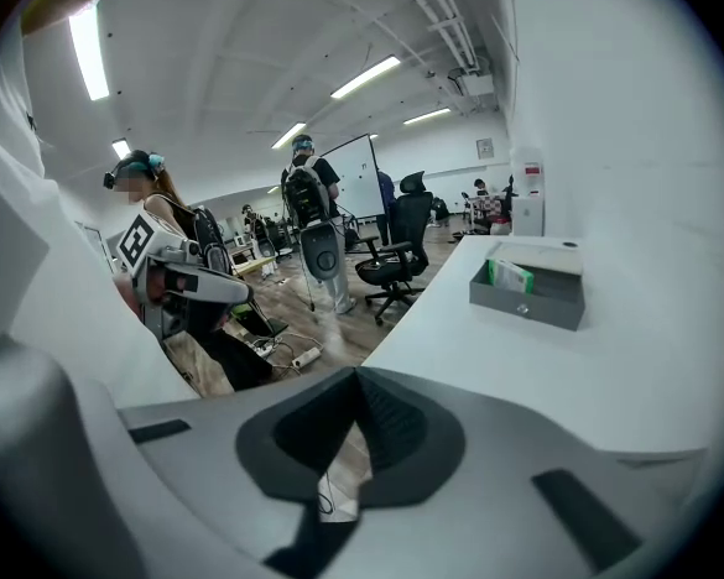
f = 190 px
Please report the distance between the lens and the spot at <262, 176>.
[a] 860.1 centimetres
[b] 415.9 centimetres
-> b
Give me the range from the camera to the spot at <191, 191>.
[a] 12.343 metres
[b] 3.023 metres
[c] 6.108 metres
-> b
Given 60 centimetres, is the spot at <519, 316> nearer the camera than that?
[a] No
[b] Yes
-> b
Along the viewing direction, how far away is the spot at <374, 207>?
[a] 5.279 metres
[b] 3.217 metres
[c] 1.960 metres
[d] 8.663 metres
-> c
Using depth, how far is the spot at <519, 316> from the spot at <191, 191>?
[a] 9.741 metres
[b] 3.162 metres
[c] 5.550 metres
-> c
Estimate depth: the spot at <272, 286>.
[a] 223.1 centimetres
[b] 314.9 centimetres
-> b
